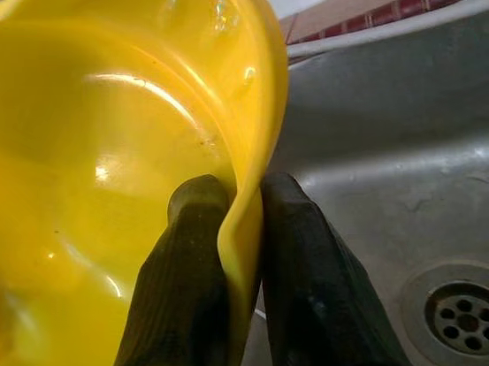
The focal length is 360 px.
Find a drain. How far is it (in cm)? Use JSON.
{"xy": [457, 308], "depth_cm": 26.3}
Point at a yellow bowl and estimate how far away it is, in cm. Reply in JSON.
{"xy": [118, 80], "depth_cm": 10.5}
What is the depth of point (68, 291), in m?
0.134
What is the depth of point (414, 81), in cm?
27.6
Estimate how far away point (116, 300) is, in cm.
12.8
